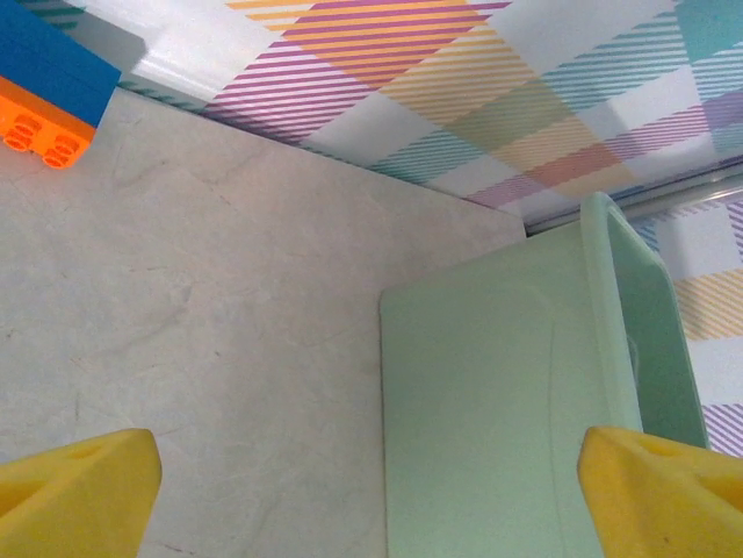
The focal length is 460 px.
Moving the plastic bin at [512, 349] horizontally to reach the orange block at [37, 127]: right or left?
left
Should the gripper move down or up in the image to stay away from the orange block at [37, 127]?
down
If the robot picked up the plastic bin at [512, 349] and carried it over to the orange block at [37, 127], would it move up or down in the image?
up
